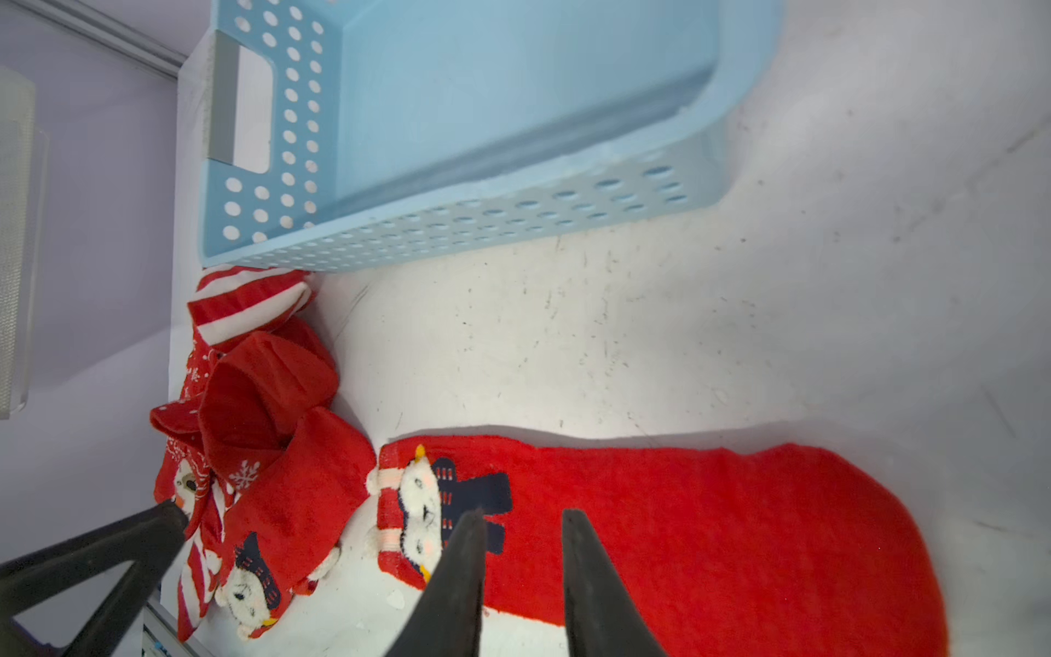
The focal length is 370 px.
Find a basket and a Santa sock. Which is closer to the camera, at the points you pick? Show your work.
Basket: pixel (472, 124), depth ≈ 21.8 cm
Santa sock: pixel (768, 553), depth ≈ 12.8 cm
Compare the depths: 12.8 < 21.8
Closer to the camera: Santa sock
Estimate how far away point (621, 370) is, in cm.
16.6
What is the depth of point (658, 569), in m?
0.146
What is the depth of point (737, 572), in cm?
13.3
